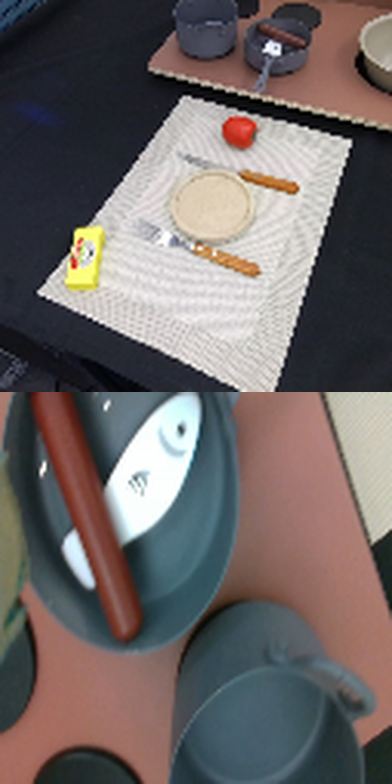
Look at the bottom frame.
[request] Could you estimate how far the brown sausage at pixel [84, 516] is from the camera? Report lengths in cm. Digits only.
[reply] 23.1
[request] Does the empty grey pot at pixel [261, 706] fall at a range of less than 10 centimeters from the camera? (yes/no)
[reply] No.
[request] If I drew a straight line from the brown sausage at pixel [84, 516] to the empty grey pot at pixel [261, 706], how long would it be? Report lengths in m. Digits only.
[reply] 0.173
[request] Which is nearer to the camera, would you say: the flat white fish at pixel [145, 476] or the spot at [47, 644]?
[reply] flat white fish at pixel [145, 476]
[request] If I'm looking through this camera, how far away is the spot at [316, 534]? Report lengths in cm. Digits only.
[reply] 26.6
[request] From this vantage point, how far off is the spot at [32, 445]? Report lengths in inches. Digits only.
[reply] 9.5
